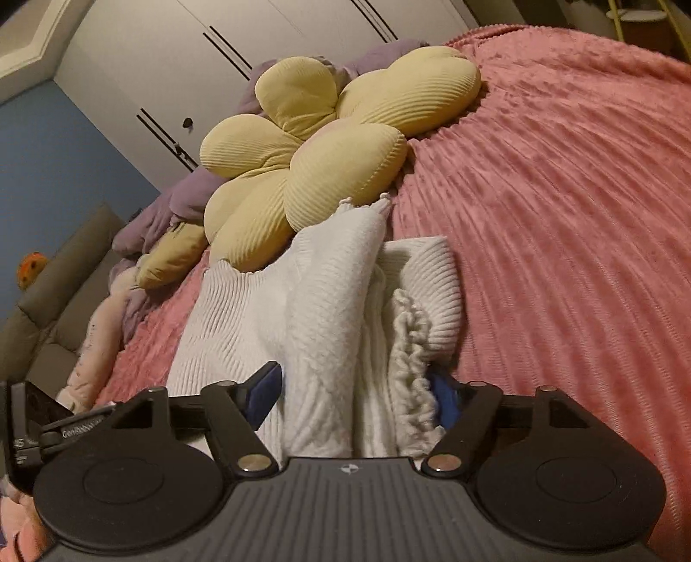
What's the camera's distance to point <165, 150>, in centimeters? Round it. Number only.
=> 196
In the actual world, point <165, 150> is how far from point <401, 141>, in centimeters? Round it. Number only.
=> 239
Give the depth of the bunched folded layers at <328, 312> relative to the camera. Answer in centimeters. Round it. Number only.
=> 12
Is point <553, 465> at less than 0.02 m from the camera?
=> no
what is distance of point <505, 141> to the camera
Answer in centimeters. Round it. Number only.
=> 21
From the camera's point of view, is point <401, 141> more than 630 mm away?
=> no
